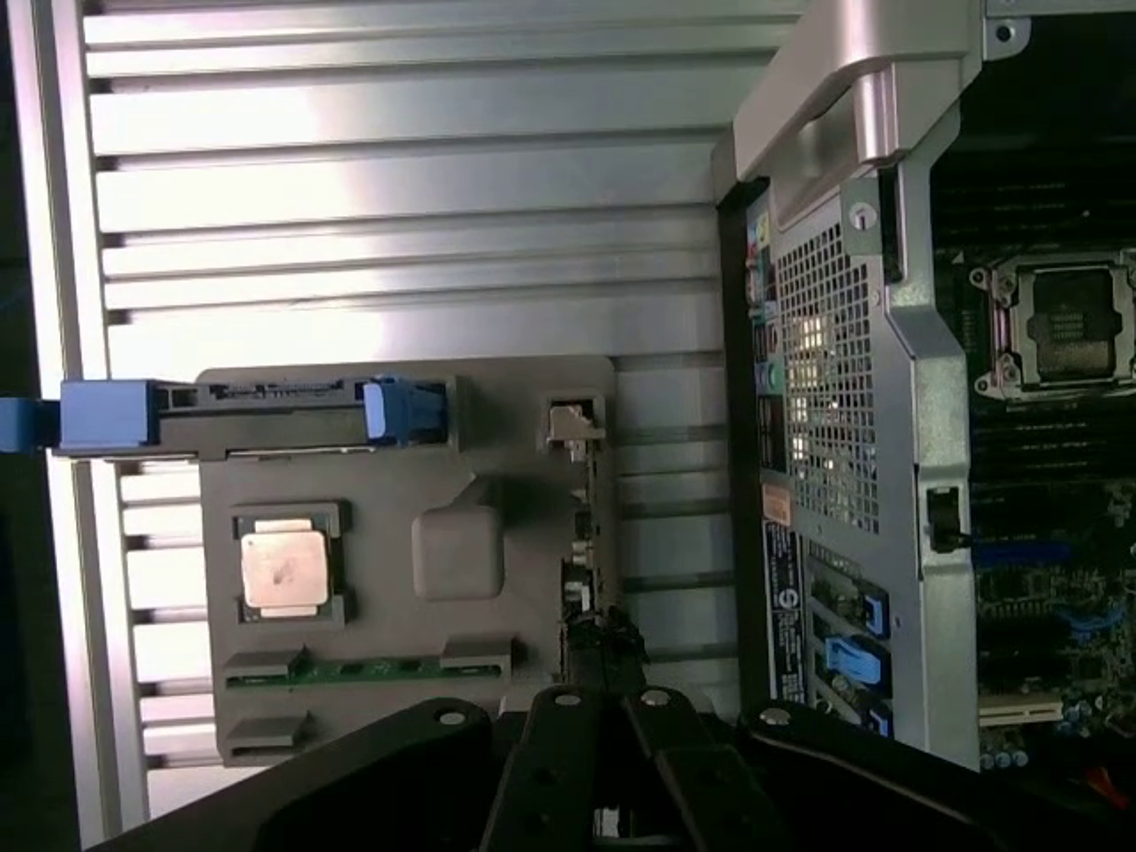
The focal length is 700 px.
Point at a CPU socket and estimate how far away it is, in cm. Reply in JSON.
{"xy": [1062, 309], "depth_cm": 35.8}
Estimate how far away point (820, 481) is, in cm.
28.4
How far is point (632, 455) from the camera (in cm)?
37.7
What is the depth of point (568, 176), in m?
0.370
